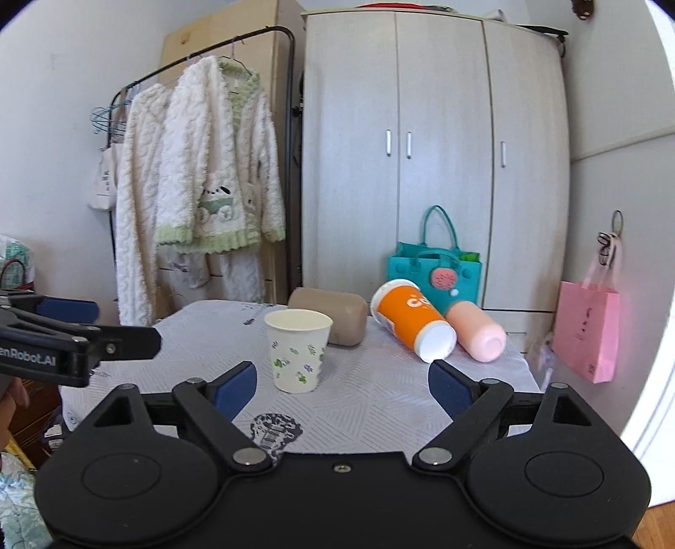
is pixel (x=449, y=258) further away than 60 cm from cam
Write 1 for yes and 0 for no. 1
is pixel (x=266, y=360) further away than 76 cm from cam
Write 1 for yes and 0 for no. 0
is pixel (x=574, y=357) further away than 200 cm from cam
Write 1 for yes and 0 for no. 0
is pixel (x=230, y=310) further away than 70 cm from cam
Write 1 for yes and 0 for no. 0
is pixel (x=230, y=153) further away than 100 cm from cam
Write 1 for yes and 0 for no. 0
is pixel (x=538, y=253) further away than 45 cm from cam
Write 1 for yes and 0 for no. 1
